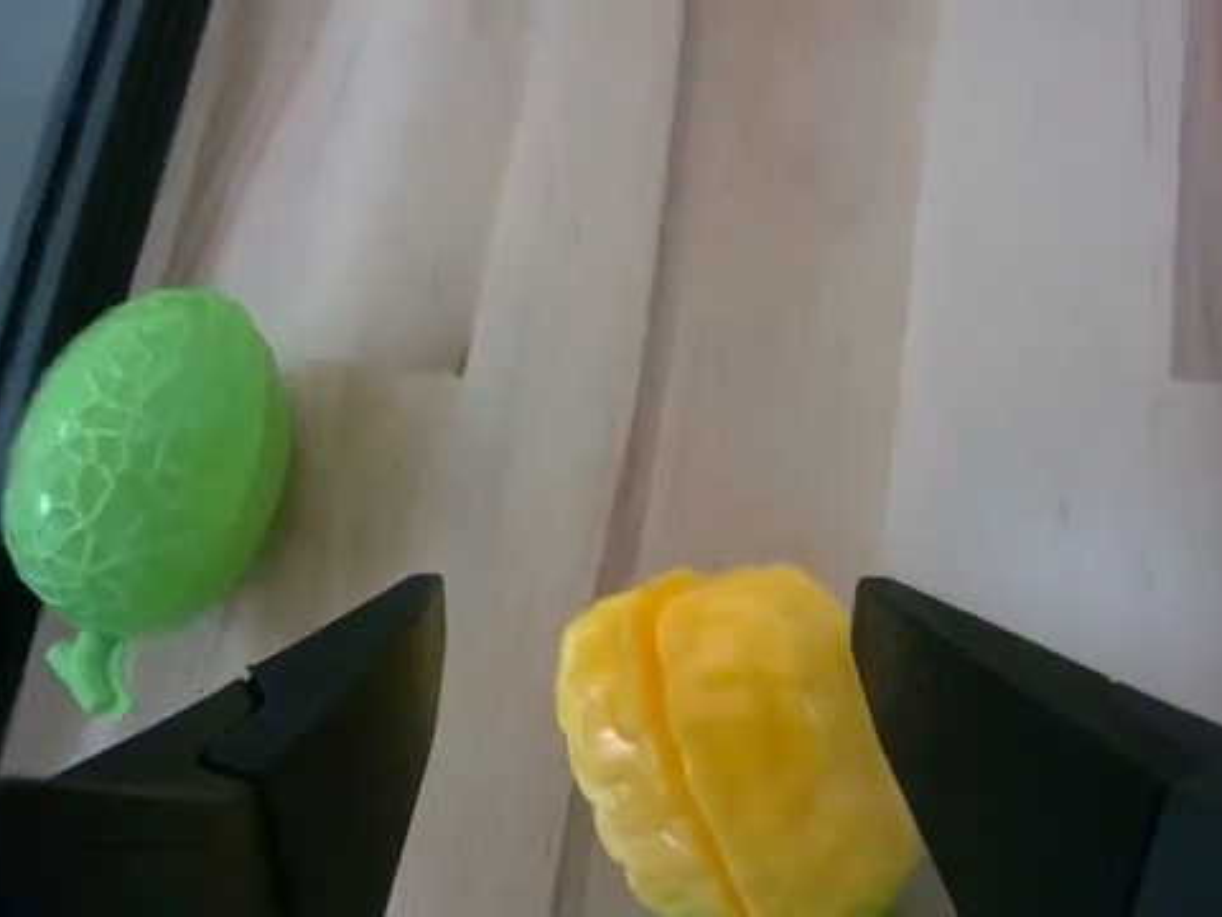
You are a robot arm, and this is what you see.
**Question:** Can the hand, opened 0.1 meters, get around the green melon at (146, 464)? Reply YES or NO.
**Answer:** YES.

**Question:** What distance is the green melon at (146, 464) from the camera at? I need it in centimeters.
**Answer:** 14.3 centimeters.

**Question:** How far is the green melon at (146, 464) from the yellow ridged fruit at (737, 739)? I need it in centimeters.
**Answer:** 10.9 centimeters.

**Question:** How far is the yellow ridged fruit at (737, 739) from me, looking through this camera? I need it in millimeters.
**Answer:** 110 millimeters.

